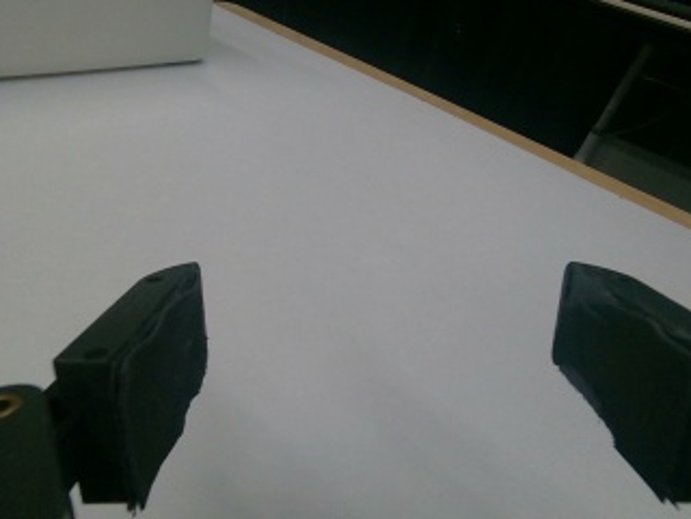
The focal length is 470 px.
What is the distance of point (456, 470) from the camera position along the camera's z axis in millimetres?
166

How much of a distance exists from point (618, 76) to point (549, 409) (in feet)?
5.357

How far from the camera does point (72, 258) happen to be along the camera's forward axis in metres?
0.201

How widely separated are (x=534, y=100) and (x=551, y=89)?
0.259ft

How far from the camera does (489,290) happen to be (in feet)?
0.822

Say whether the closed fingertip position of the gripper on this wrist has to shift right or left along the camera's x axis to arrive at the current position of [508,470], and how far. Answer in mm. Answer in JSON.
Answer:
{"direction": "right", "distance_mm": 52}

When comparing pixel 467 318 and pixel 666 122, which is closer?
pixel 467 318

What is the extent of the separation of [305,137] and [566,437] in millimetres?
255

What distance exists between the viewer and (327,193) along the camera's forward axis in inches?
11.42

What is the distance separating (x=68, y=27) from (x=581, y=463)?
39.0 cm

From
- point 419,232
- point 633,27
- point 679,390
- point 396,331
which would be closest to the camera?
point 679,390

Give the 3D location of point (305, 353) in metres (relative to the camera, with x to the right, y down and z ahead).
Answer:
(-0.016, 0.038, 0.190)

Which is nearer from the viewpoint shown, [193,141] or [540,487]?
[540,487]

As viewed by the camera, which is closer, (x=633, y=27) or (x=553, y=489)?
(x=553, y=489)

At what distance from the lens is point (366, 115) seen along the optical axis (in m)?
0.407

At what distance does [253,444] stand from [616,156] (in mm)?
1745

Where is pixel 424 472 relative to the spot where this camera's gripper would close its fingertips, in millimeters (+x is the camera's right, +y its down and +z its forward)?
(20, 67, 49)

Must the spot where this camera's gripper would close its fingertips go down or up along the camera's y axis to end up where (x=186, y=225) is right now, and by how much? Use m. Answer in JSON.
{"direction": "up", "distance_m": 0.023}

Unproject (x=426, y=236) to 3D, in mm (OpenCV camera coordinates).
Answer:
(48, -13, 278)

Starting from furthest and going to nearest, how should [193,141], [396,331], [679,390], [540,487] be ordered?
[193,141]
[396,331]
[540,487]
[679,390]

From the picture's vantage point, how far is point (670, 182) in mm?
1506

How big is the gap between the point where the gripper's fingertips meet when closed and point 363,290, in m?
0.116

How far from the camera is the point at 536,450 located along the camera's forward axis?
179 millimetres

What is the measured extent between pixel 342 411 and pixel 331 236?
0.354ft

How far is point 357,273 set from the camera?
0.237 metres

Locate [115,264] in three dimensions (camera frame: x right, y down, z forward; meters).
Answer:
(-0.101, 0.002, 0.204)

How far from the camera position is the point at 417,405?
183 mm
